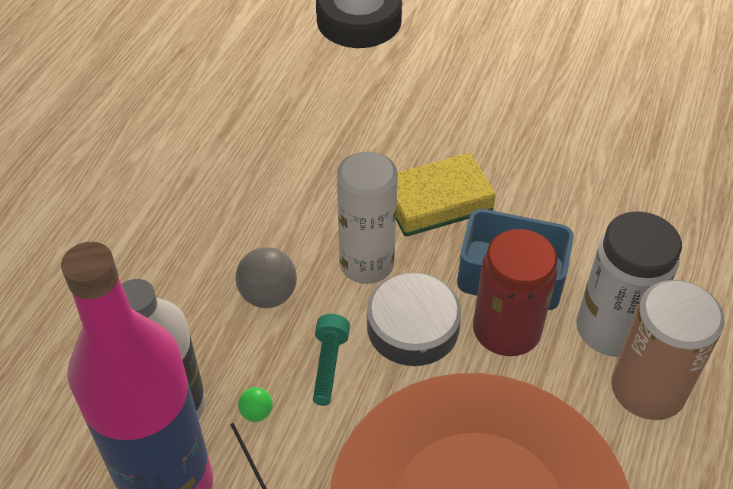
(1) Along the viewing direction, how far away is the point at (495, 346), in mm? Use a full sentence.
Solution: The depth of the point at (495, 346) is 874 millimeters.
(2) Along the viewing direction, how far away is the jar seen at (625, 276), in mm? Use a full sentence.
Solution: The depth of the jar seen at (625, 276) is 798 millimeters.
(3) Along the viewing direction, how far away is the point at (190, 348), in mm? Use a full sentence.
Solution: The depth of the point at (190, 348) is 783 millimeters.
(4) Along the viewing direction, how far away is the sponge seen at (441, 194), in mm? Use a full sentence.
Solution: The depth of the sponge seen at (441, 194) is 974 millimeters.
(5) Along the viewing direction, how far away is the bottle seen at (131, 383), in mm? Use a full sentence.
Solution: The depth of the bottle seen at (131, 383) is 633 millimeters.
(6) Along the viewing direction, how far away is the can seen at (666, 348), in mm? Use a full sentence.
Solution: The depth of the can seen at (666, 348) is 762 millimeters.
